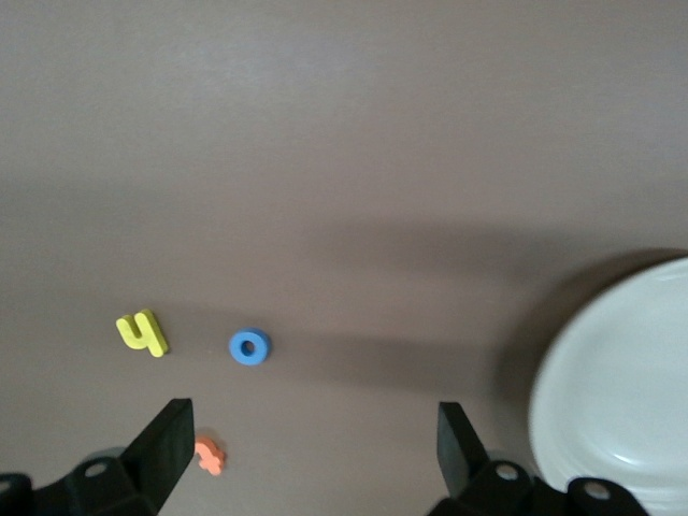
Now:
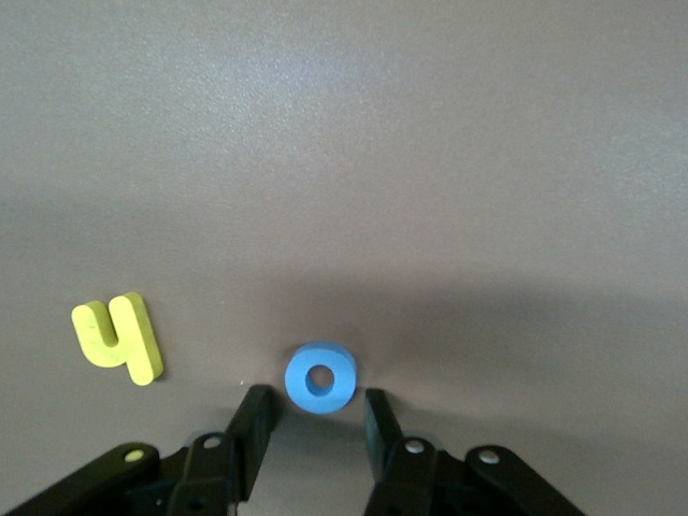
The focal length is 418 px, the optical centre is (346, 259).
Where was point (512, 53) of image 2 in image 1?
[329, 168]
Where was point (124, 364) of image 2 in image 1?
[146, 347]
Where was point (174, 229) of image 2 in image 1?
[163, 274]
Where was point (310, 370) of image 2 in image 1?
[243, 343]
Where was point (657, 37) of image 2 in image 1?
[405, 154]
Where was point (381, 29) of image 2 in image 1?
[256, 161]
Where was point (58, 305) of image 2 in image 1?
[108, 318]
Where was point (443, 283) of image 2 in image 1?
[309, 292]
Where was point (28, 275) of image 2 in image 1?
[90, 304]
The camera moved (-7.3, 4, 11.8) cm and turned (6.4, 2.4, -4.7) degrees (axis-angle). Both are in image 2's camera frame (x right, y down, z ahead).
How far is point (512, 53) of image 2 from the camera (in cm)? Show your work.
Same point in image 1: (329, 168)
Lens distortion: small
Without the rotation = (329, 168) rotated by (-6.4, -2.4, 4.7) degrees = (317, 214)
Shift in x = 317 - 512 = -195 px
Pixels from centre = 317 - 346 = -29 px
Depth = (focal length * move right - pixels from centre * move ahead) / shift = (418 * (-7.3) - (-29) * 11.8) / (-195) = (-3051.4 - (-342.2)) / (-195) = -2709.2 / (-195) = 13.9 cm
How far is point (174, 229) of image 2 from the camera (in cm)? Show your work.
Same point in image 1: (163, 274)
Lens distortion: small
Without the rotation = (163, 274) rotated by (-6.4, -2.4, 4.7) degrees = (138, 306)
Shift in y = 306 - 229 = 77 px
Pixels from centre = 306 - 259 = 47 px
Depth = (focal length * move down - pixels from centre * move ahead) / shift = (418 * 4 - 47 * 11.8) / 77 = (1672 - 554.6) / 77 = 1117.4 / 77 = 14.5 cm
